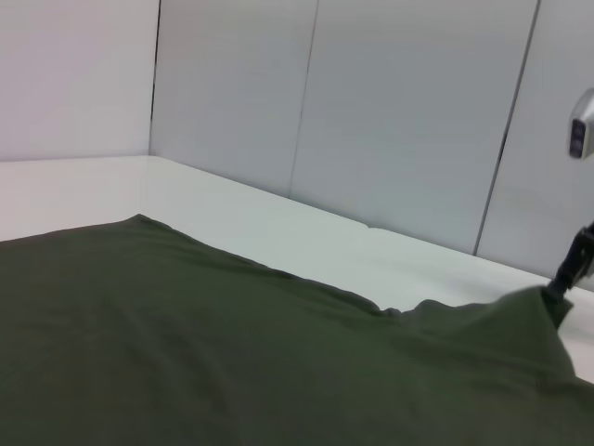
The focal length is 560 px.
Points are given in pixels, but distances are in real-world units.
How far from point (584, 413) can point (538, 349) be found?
9.7 centimetres

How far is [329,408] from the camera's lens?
1.498ft

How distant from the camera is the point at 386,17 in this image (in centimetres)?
98.6

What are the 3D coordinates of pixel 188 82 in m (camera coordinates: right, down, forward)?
(-0.221, -0.315, 1.235)

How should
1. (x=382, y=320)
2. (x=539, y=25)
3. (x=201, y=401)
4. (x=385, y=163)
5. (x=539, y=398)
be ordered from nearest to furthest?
(x=201, y=401), (x=539, y=398), (x=382, y=320), (x=539, y=25), (x=385, y=163)

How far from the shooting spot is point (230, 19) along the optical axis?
45.27 inches

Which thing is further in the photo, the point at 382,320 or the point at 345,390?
the point at 382,320

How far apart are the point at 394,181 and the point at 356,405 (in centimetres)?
62.6

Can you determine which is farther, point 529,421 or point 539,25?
point 539,25

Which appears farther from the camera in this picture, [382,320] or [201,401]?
[382,320]

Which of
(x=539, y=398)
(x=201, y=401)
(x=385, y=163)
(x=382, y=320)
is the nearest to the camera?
(x=201, y=401)

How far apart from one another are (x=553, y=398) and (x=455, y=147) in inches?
20.80

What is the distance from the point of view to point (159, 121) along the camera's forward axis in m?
1.301

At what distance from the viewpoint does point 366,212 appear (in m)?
1.077

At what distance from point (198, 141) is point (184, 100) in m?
0.094

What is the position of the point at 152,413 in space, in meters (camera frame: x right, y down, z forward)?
(-0.101, 0.136, 0.416)

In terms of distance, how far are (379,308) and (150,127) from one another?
0.849 metres

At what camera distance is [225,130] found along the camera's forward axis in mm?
1213

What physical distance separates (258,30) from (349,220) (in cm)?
41.9

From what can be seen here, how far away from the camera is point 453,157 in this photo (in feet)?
3.173

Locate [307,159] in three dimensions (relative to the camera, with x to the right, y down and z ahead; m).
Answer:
(0.034, -0.135, 1.123)

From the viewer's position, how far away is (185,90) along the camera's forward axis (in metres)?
1.246

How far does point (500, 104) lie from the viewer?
91.2 centimetres
